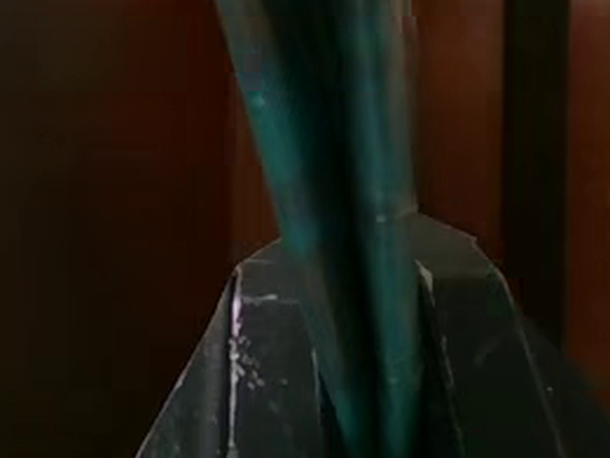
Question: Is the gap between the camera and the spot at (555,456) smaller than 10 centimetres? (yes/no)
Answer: Yes

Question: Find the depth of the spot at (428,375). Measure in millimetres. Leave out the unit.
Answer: 69

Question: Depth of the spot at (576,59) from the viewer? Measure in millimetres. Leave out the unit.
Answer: 149

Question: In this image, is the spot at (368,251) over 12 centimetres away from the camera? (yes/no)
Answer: No

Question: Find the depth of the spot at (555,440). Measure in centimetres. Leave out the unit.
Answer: 6.4

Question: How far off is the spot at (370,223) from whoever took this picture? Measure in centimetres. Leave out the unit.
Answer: 6.0

